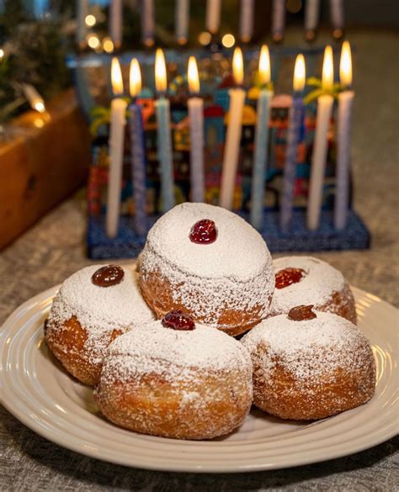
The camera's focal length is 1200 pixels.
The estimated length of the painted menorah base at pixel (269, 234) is 7 in.
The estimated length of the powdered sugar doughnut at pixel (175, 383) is 3 in.
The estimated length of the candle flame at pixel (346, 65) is 1 in.
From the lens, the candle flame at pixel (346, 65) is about 31 in away.
